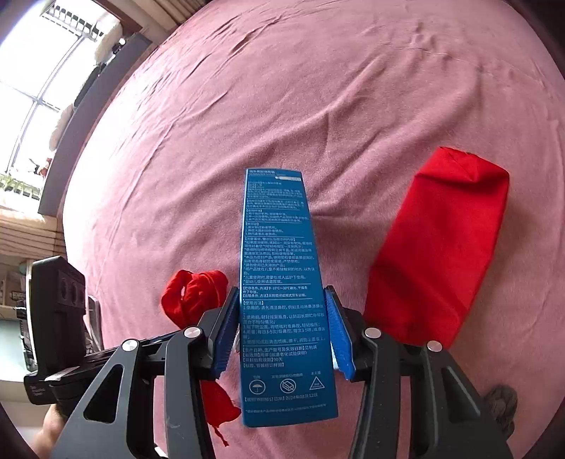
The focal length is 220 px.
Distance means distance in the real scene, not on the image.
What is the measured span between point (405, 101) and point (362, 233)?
0.172 metres

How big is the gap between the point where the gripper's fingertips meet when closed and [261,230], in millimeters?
43

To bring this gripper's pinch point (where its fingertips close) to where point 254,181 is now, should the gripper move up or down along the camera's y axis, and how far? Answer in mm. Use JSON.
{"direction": "up", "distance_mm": 79}

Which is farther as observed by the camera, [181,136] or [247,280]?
[181,136]

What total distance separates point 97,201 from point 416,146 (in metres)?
0.713

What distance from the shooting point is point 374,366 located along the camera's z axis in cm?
6.2

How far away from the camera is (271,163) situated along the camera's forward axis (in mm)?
237

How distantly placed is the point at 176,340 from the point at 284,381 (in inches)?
2.05

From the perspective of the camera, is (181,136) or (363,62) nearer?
(363,62)

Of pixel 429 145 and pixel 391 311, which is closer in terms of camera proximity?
pixel 391 311

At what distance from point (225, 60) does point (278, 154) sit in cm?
33.0

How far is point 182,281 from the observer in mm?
165

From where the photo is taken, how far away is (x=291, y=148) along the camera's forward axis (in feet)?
0.758

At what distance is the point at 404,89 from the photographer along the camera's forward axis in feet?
0.617

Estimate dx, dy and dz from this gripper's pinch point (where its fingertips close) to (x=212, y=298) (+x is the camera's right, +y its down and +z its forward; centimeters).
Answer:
(-5.7, 1.3, 3.7)

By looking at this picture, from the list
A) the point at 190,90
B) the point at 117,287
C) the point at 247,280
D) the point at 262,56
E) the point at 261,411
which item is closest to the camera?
the point at 261,411

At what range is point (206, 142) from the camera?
0.949ft

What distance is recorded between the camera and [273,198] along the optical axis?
150mm

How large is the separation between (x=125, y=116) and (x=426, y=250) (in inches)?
34.33

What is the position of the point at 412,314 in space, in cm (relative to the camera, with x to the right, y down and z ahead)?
(9.5, 5.6, 13.0)

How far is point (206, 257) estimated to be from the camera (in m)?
0.245

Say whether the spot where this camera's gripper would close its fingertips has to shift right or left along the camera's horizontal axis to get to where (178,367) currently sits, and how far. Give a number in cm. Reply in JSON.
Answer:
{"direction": "left", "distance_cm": 3.6}

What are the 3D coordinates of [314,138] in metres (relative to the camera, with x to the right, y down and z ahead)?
(0.038, -0.110, 0.222)

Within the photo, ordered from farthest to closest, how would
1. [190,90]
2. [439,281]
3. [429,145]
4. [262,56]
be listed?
[190,90] → [262,56] → [429,145] → [439,281]

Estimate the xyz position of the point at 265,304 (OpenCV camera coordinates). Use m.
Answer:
(-0.008, 0.035, 0.108)

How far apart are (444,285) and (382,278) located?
5.7 cm

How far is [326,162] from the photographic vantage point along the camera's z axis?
0.212 meters
